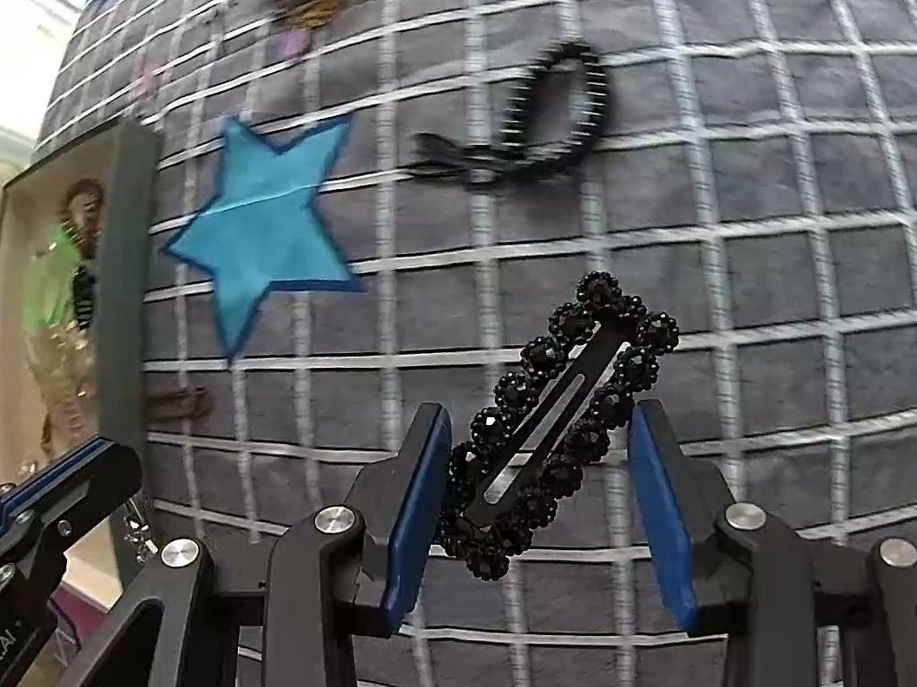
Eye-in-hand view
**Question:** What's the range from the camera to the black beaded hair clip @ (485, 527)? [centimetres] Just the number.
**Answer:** 11.5

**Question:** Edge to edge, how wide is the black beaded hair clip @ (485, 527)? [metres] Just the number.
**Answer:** 0.028

